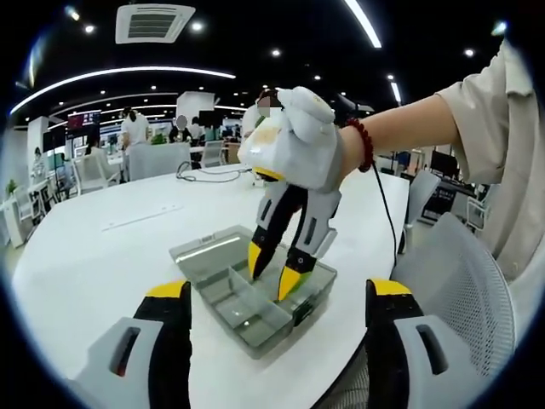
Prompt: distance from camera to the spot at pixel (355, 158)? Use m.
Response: 0.163 metres

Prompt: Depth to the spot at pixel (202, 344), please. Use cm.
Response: 15.1 centimetres

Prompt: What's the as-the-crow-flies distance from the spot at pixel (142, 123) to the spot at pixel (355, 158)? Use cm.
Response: 250.5 centimetres

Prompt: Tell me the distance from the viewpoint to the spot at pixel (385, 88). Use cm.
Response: 359.6 centimetres

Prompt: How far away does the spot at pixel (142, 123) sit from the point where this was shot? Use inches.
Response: 64.4 inches

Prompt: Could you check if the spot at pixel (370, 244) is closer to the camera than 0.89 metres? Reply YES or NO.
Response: YES

